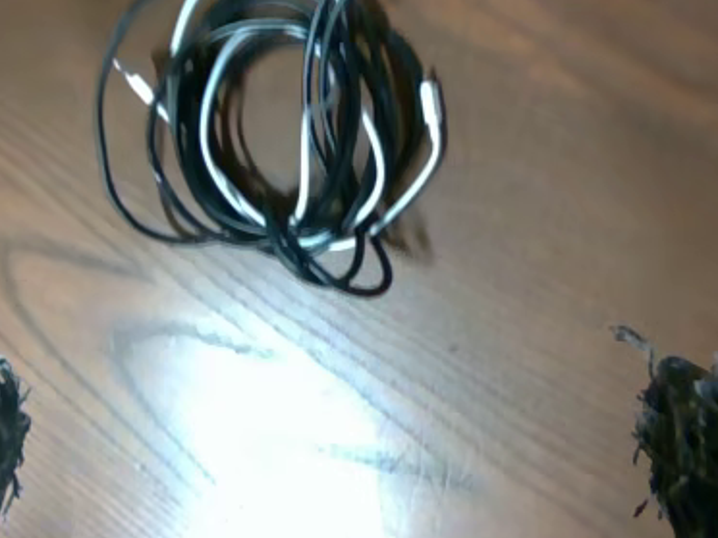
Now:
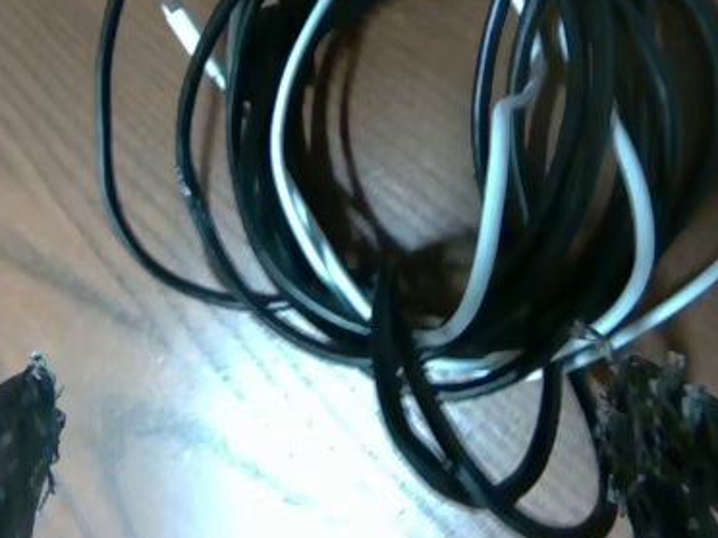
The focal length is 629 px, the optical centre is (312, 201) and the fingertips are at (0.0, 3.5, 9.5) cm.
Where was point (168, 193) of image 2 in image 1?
[137, 188]
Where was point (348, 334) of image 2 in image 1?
[255, 235]
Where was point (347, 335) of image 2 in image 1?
[256, 238]
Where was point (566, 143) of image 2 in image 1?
[341, 126]
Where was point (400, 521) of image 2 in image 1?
[301, 343]
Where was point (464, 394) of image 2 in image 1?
[314, 250]
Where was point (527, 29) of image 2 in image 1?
[323, 68]
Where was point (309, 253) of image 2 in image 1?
[230, 201]
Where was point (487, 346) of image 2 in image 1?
[321, 223]
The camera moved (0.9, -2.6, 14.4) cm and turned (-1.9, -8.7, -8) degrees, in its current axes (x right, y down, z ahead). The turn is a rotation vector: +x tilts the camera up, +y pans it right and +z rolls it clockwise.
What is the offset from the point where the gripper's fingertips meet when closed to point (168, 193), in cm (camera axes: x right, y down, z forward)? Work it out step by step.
Same point in image 1: (137, 188)
Lens distortion: small
Corrected for the turn = (137, 188) rotated by (1.9, 8.7, 8) degrees = (241, 151)
Disparity in x = 241 − 168 = 73 px
Pixels from centre = 241 − 312 = -71 px
Depth = (focal length × move right − pixels from centre × move ahead) ÷ disparity = (629 × 0.9 − (-71) × 14.4) ÷ 73 = (566.1 − (-1022.4)) ÷ 73 = 1588.5 ÷ 73 = 21.8 cm
Right of the camera = (x − centre x) × depth ÷ focal length = (168 − 312) × 21.8 ÷ 629 = -5.0 cm
Down from the camera = (y − centre y) × depth ÷ focal length = (193 − 201) × 21.8 ÷ 629 = -0.3 cm
Offset = (right, down, depth) − fingertips = (-5.0, -0.3, 21.8) − (0.0, 3.5, 9.5) = (-5.0, -3.8, 12.3) cm
Between the fingers? no
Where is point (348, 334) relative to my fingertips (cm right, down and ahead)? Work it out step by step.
Same point in image 1: (255, 235)
Lens distortion: small
Corrected for the turn = (255, 235) rotated by (1.9, 8.7, 8) degrees = (348, 213)
Disparity in y = 213 − 334 = -121 px
Pixels from centre = 213 − 201 = 12 px
Depth = (focal length × move down − pixels from centre × move ahead) ÷ disparity = (629 × (-2.6) − 12 × 14.4) ÷ (-121) = (-1635.4 − 172.8) ÷ (-121) = -1808.2 ÷ (-121) = 14.9 cm
Right of the camera = (x − centre x) × depth ÷ focal length = (348 − 312) × 14.9 ÷ 629 = 0.9 cm
Down from the camera = (y − centre y) × depth ÷ focal length = (334 − 201) × 14.9 ÷ 629 = 3.2 cm
Offset = (right, down, depth) − fingertips = (0.9, 3.2, 14.9) − (0.0, 3.5, 9.5) = (0.9, -0.3, 5.4) cm
Between the fingers? no
